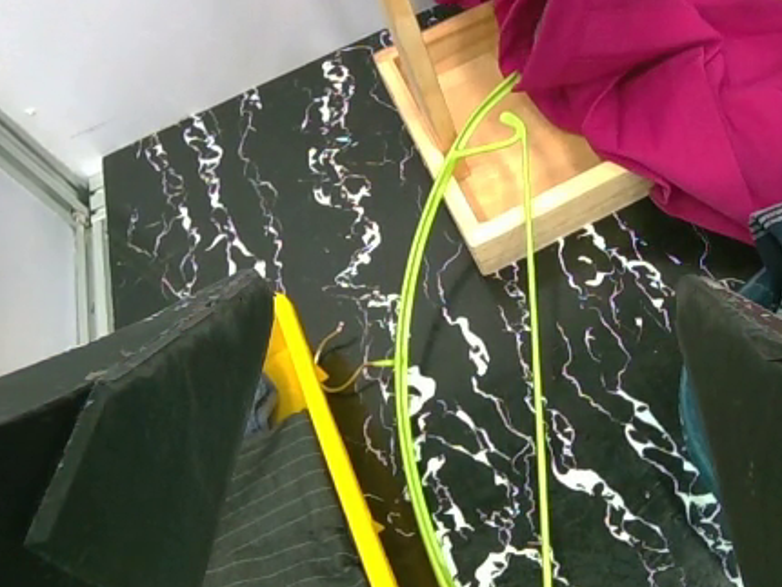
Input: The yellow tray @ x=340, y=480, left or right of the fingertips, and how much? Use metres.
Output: left by 0.088 m
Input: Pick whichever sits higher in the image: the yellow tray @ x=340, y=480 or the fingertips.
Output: the fingertips
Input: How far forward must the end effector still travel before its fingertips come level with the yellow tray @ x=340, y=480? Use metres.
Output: 0.070 m
